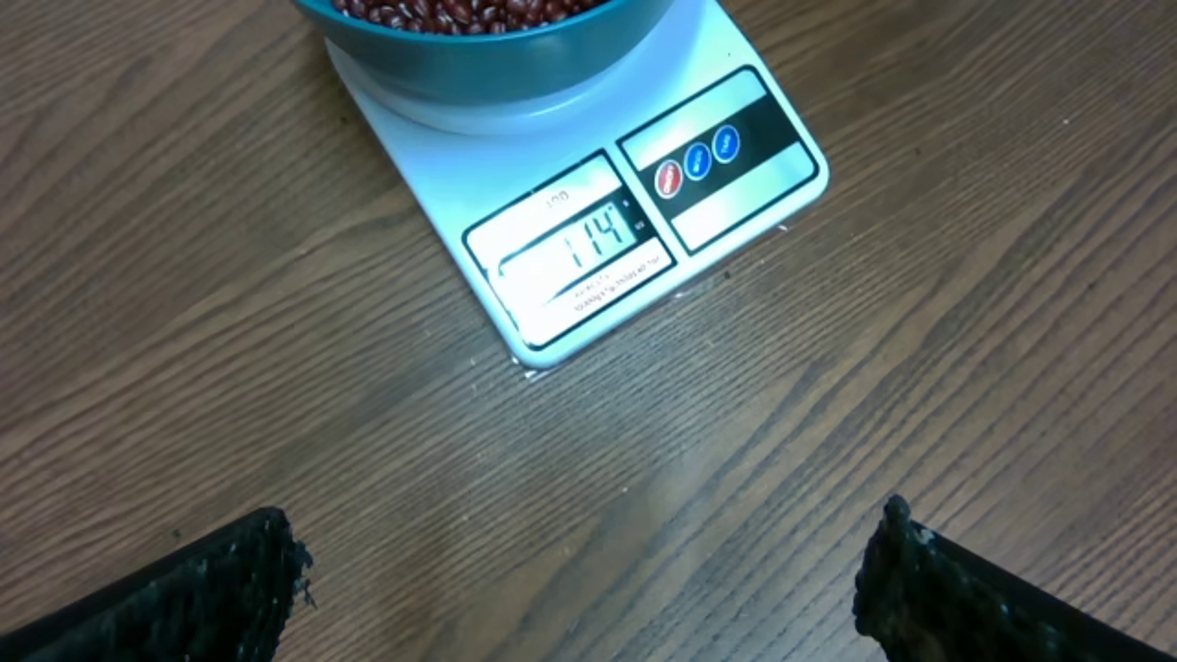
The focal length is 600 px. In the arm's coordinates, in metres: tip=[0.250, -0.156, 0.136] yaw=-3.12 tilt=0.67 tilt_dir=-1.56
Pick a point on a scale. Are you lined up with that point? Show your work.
Scale: at (594, 186)
Spot straight below the gripper: (584, 495)
Error right in the picture ≈ 0.003 m
Error up in the picture ≈ 0.119 m
Picture right, in the arm's axes = (cos(yaw), sin(yaw)) = (cos(-3.12), sin(-3.12)) = (-1.000, -0.022)
Picture up, in the arm's axes = (-sin(yaw), cos(yaw)) = (0.022, -1.000)
Move = error right · picture right + error up · picture up = 0.003 · (-1.000, -0.022) + 0.119 · (0.022, -1.000) = (0.000, -0.119) m
Target = tip + move = (0.250, -0.156) + (0.000, -0.119) = (0.250, -0.275) m
Length of the move = √(0.000² + (-0.119)²) = 0.119 m
Lined up (within 0.02 m)? 0.119 ≥ 0.02, so no
